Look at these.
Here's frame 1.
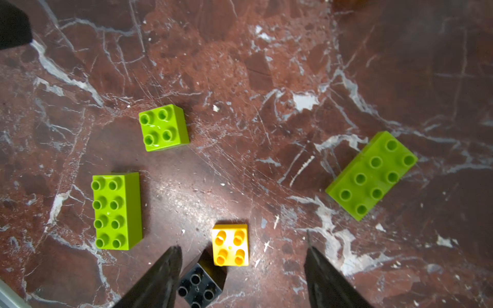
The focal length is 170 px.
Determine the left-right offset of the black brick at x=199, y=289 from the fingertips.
37 millimeters to the left
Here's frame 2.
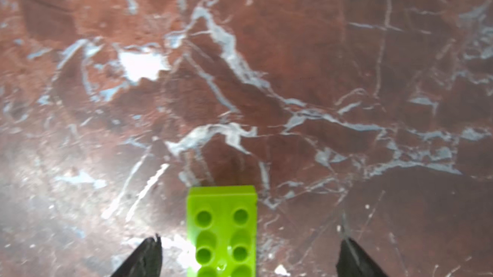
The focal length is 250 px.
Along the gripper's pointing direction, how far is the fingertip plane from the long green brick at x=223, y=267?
10 millimeters
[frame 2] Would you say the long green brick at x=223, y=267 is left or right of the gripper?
left
